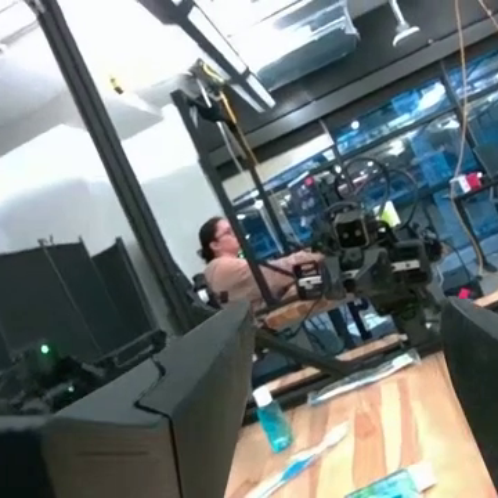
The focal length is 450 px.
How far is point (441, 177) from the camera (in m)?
4.573
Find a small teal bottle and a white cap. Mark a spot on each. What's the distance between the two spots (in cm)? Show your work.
Small teal bottle: at (274, 422), depth ≈ 65.2 cm
White cap: at (262, 393), depth ≈ 65.8 cm
Gap in the image plane ≈ 4.4 cm
Depth gap = 65.8 - 65.2 = 0.6 cm
Straight-line distance = sqrt(gap in the image plane^2 + depth gap^2) = sqrt(4.4^2 + 0.6^2) = 4.4 cm
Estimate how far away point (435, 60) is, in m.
4.538
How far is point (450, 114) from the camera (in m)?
4.561
